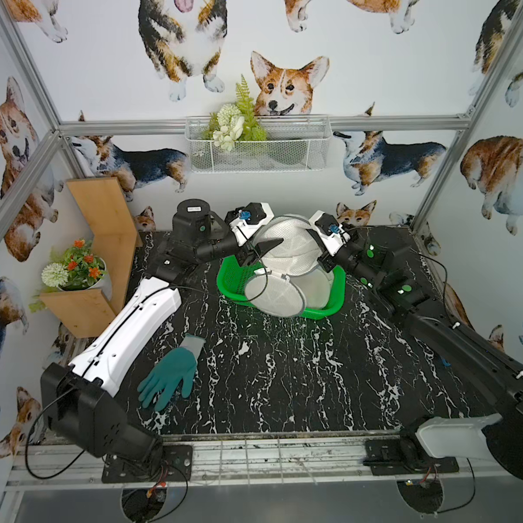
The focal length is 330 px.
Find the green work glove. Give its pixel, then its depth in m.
(175, 365), 0.911 m
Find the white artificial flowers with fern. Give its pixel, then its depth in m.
(232, 123), 0.807 m
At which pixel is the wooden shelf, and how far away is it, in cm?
(105, 209), 105.0 cm
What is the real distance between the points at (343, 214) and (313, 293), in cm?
39.5
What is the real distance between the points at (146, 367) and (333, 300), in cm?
57.7
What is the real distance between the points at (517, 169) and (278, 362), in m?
0.794
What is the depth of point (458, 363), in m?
0.492
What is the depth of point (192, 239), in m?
0.558
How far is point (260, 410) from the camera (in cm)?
82.9
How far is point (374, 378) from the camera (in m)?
0.882
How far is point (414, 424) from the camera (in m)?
0.687
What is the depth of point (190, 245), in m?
0.557
